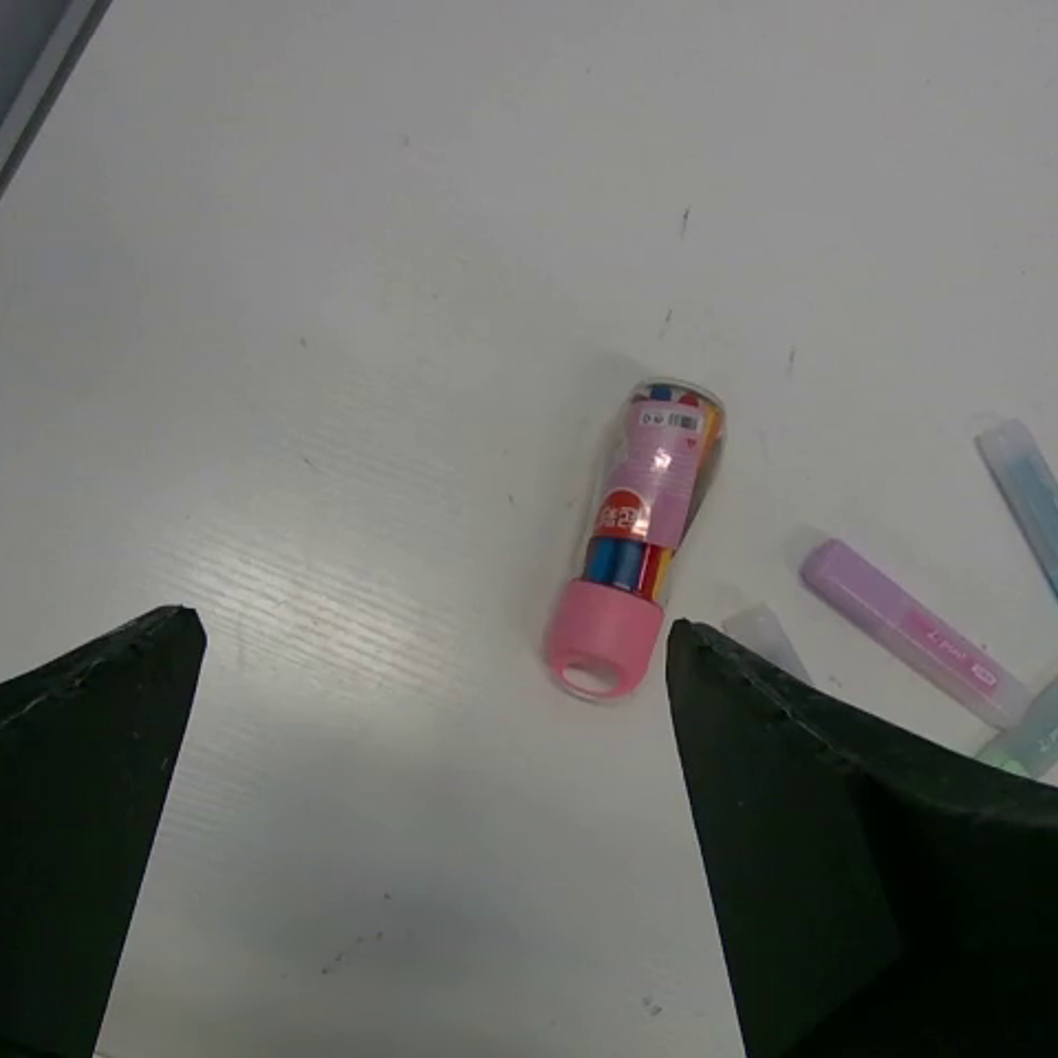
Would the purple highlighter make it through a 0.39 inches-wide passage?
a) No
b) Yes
a
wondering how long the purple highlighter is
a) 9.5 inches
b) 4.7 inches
b
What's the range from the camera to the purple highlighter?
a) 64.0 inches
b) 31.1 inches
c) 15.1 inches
c
